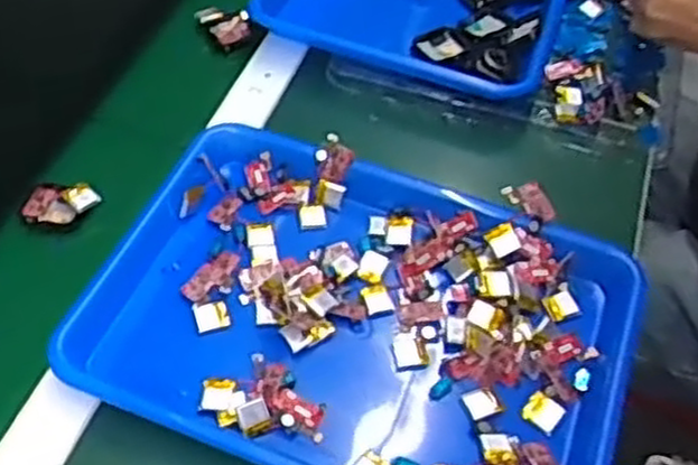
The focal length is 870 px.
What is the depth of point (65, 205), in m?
0.631
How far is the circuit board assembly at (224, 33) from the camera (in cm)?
77.2
